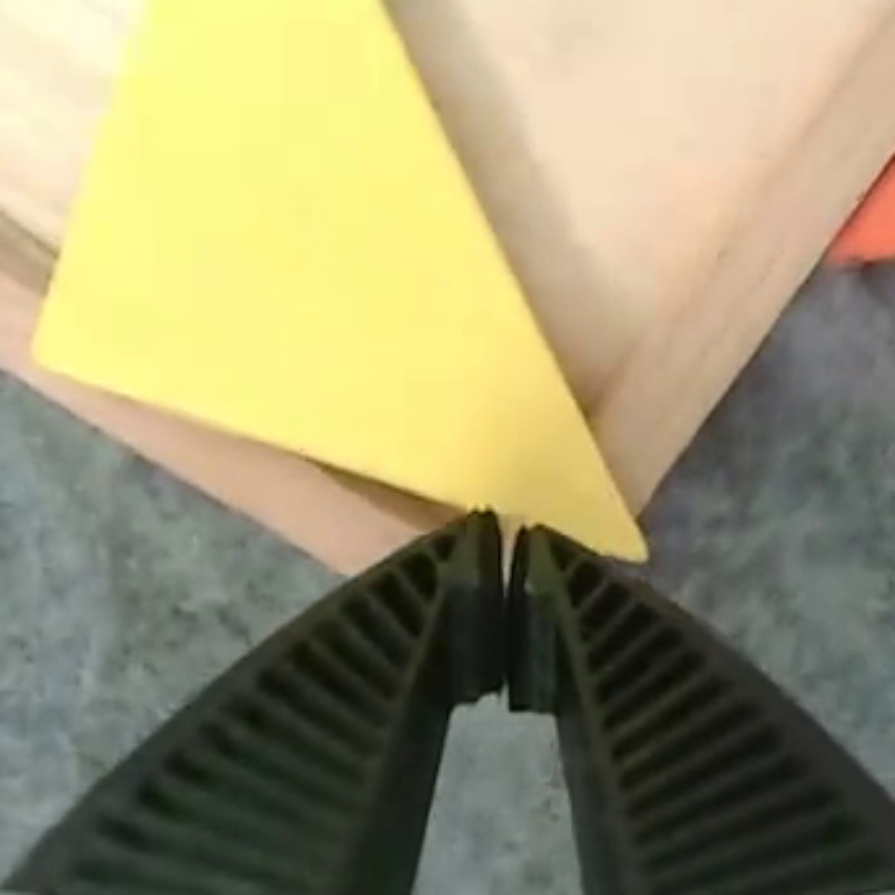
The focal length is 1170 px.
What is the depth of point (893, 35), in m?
0.128
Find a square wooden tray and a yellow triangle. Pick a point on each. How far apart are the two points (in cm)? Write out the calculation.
Square wooden tray: at (859, 108), depth ≈ 13.0 cm
Yellow triangle: at (298, 241), depth ≈ 12.5 cm
Difference across the image ≈ 6.2 cm
Depth difference = 13.0 - 12.5 = 0.5 cm
Distance = sqrt(difference across the image^2 + depth difference^2) = sqrt(6.2^2 + 0.5^2) = 6.2 cm
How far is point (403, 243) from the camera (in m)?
0.126
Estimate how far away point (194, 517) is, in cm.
14.5
